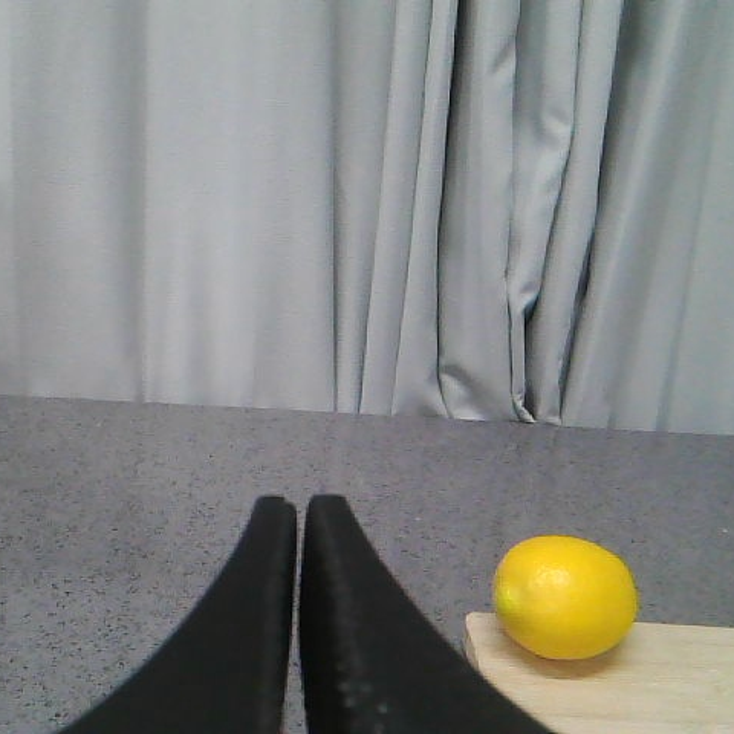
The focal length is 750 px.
<question>Looking at the gripper, is the lemon off to its left or its right? Return JSON.</question>
<answer>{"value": "right"}</answer>
<question>Along the approach direction, how far must the gripper still advance to reach the lemon (m)? Round it. Return JSON.</question>
<answer>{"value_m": 0.23}</answer>
